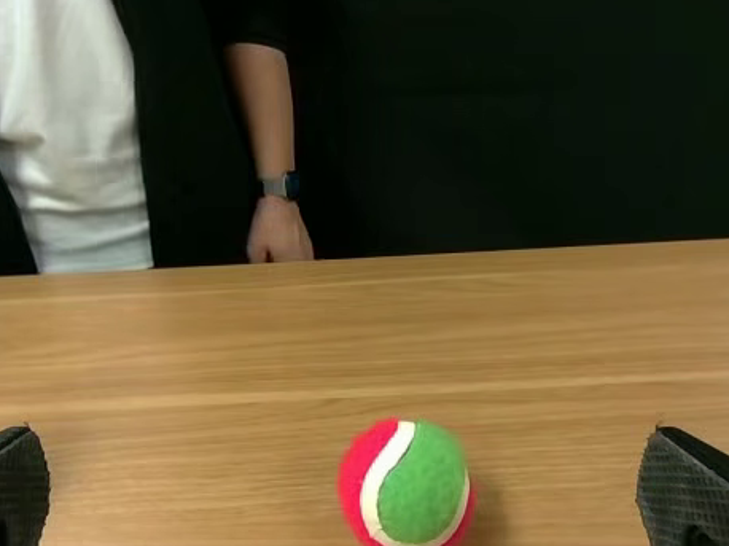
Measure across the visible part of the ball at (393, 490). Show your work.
Actual size ~ 6.3 cm
Edges: (337, 485), (472, 497)
Size in the image = sqrt((472 - 337)**2 + (497 - 485)**2) = 136 px
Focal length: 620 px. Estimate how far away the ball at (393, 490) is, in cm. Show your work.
Distance from the camera = focal length * actual size / size in the image = 620 * 6.3 / 136 = 28.7 cm
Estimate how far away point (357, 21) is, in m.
0.753
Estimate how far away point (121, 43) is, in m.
0.649
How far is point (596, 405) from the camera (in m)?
0.399
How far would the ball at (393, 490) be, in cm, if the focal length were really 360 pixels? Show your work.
Distance from the camera = focal length * actual size / size in the image = 360 * 6.3 / 136 = 16.7 cm
